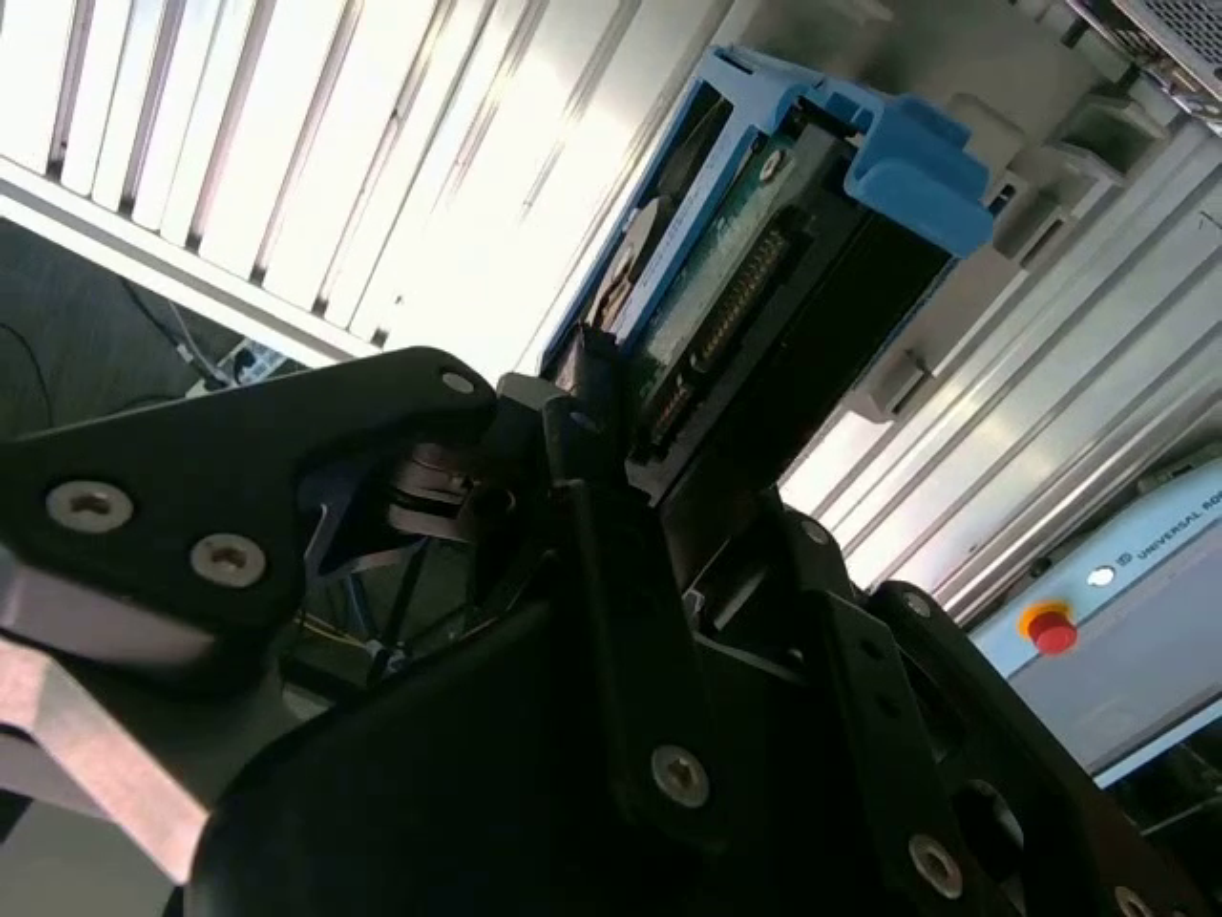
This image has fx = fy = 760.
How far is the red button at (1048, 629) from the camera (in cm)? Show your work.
True size ≈ 3.2 cm
Edges: (1035, 616), (1069, 650)
Size in the image = sqrt((1069 - 1035)^2 + (650 - 616)^2) = 48 px
Depth = focal length * true size / size in the image = 760 * 3.2 / 48 = 50.7 cm
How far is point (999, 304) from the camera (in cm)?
45.4
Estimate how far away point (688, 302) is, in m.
0.138
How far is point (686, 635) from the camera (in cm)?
8.2
